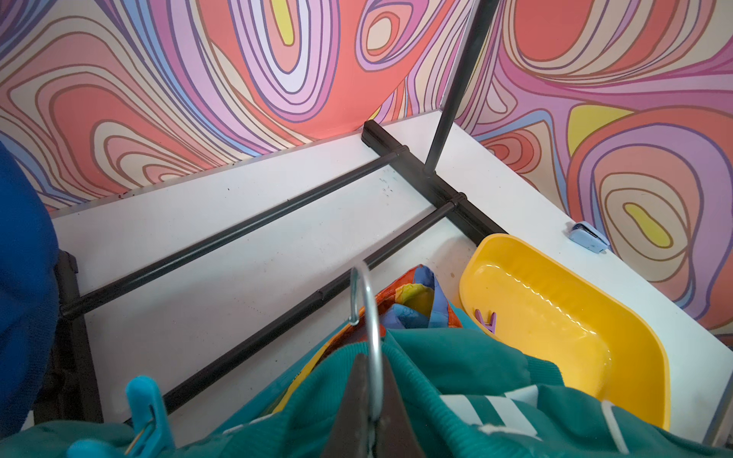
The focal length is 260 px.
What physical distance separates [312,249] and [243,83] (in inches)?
12.14

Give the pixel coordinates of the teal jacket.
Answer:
(456, 368)

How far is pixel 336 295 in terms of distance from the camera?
1.198 feet

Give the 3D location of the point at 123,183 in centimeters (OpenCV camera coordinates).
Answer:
(-43.1, -7.1, 45.0)

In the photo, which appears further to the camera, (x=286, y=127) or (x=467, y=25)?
(x=467, y=25)

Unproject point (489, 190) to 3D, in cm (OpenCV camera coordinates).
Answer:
(26.1, -7.1, 55.3)

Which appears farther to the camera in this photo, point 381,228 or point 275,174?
point 275,174

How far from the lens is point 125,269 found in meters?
0.362

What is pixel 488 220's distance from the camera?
44.8 centimetres

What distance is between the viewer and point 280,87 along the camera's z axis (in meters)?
0.497

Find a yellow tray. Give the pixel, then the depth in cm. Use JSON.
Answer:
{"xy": [556, 317], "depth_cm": 39.0}

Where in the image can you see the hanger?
(367, 293)

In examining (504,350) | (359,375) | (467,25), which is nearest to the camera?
(359,375)

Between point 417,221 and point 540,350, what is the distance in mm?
257

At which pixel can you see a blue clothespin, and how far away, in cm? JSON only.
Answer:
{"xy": [149, 412], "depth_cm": 10.9}

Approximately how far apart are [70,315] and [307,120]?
46.7cm

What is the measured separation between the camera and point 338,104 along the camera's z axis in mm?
588

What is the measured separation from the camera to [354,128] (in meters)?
0.652

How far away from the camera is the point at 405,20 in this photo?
1.773 ft

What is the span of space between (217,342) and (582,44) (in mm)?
758

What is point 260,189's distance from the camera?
481mm

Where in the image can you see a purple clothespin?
[491,327]
